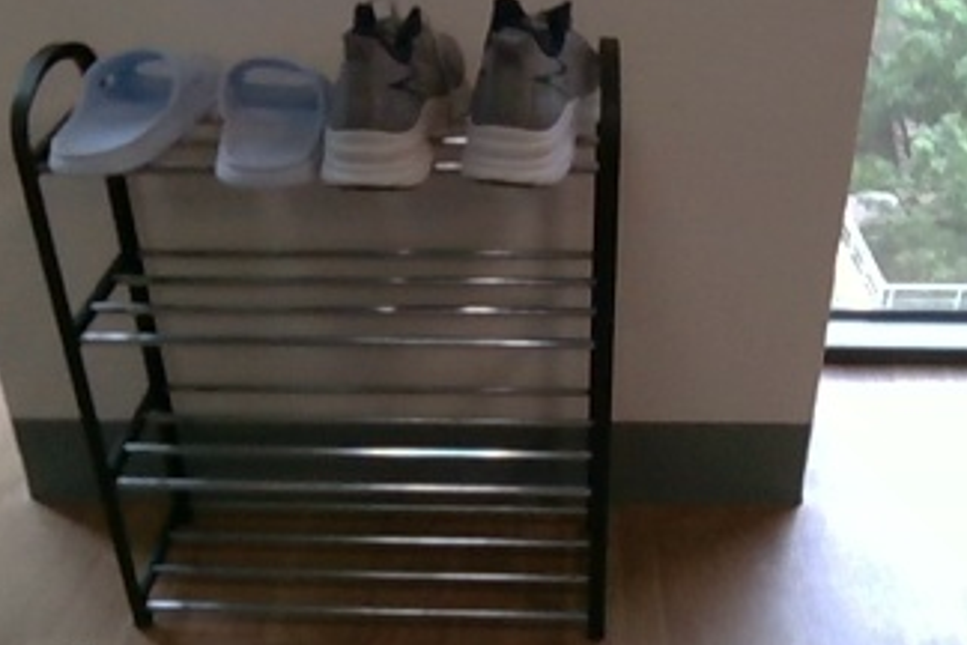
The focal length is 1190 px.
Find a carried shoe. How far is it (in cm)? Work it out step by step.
Location: (535, 97)
Edges: (522, 183), (548, 9)
Size in pixels = sqrt((548 - 522)^2 + (183 - 9)^2) = 176 px
Actual size: about 15.2 cm
Depth = focal length * actual size / size in pixels = 1190 * 15.2 / 176 = 102.8 cm
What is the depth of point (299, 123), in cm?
105.8
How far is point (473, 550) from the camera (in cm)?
130.5
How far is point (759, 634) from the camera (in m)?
1.207
